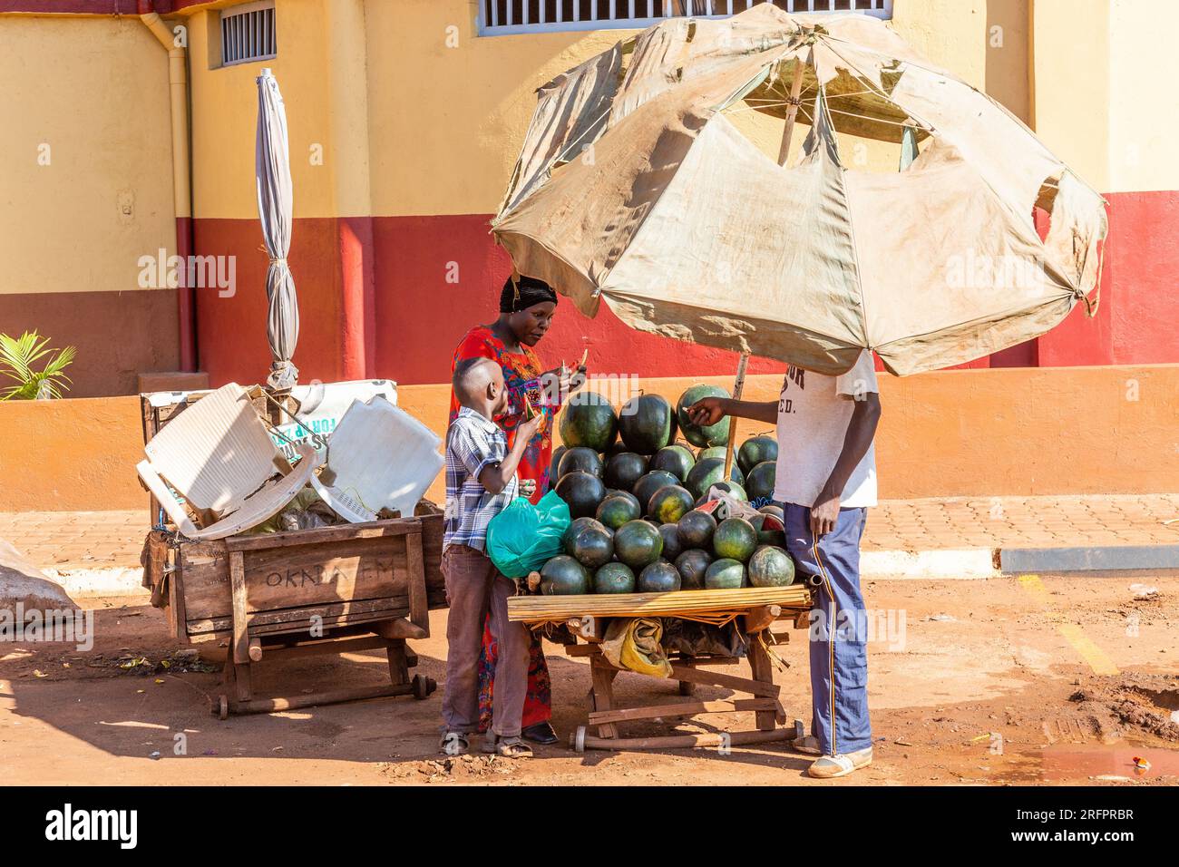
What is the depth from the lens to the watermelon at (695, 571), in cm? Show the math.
Opposite edges: (693, 548), (693, 589)
Actual span parallel to the image plane ≈ 18.5 cm
Span in pixels = 589 − 548 = 41 px
Focal length ≈ 1320 px
Distance = focal length × actual span ÷ span in pixels = 1320 × 18.5 ÷ 41 = 595.6 cm
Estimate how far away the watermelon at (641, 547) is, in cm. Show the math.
Opposite edges: (638, 519), (638, 569)
Actual span parallel to the image plane ≈ 22.6 cm
Span in pixels = 569 − 519 = 50 px
Distance = focal length × actual span ÷ span in pixels = 1320 × 22.6 ÷ 50 = 596.6 cm
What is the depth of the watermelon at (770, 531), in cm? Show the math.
Opposite edges: (752, 524), (784, 524)
Actual span parallel to the image plane ≈ 14.6 cm
Span in pixels = 784 − 752 = 32 px
Distance = focal length × actual span ÷ span in pixels = 1320 × 14.6 ÷ 32 = 602.2 cm
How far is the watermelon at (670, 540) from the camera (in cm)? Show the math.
Opposite edges: (668, 523), (673, 561)
Actual span parallel to the image plane ≈ 17.7 cm
Span in pixels = √((673 − 668)² + (561 − 523)²) = 38 px
Distance = focal length × actual span ÷ span in pixels = 1320 × 17.7 ÷ 38 = 614.8 cm
